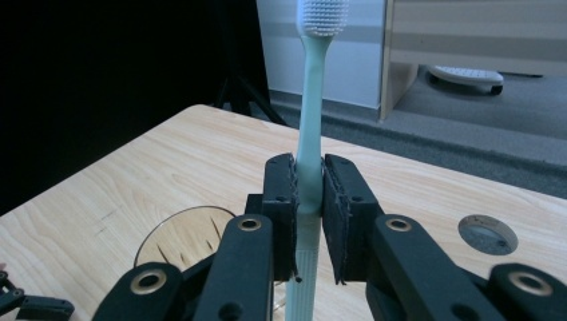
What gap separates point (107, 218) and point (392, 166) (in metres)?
0.385

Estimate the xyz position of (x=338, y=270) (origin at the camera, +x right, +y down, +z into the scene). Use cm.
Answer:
(1.6, 3.1, 8.1)

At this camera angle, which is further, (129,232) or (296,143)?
(296,143)

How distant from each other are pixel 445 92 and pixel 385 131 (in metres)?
0.529

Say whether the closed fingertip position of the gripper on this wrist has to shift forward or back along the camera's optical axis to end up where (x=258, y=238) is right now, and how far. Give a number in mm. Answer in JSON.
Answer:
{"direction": "back", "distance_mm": 47}

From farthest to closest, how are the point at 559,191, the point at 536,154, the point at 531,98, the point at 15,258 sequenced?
1. the point at 531,98
2. the point at 536,154
3. the point at 559,191
4. the point at 15,258

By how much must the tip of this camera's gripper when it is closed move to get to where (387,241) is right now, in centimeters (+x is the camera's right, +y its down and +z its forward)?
(1.4, 1.1, -4.9)

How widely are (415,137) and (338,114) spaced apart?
43.3 cm

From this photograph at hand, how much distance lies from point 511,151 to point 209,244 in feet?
4.629

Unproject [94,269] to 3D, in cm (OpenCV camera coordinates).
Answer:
(-21.0, 12.2, 32.1)

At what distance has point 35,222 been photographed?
0.399 meters

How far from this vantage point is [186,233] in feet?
0.779

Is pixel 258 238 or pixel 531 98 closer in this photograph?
pixel 258 238

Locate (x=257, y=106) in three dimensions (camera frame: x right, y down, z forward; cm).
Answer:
(-16.0, -33.9, 182.9)

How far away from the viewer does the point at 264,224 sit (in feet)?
0.232

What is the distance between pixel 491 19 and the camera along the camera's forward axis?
106.1cm

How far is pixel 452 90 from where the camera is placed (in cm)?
168.3

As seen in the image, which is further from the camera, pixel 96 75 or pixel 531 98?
pixel 531 98

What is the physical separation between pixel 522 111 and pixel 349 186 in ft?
5.874

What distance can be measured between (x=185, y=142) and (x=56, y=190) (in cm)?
20.7

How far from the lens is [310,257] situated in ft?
0.353

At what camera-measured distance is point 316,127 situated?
0.339ft

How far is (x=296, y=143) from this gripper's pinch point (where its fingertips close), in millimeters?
348

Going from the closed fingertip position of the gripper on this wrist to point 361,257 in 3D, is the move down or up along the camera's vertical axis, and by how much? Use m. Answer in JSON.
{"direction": "down", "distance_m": 0.020}

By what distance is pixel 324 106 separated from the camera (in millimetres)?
1702

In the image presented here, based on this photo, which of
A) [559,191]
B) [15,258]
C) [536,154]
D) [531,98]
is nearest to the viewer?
[15,258]

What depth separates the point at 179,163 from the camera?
1.515 feet
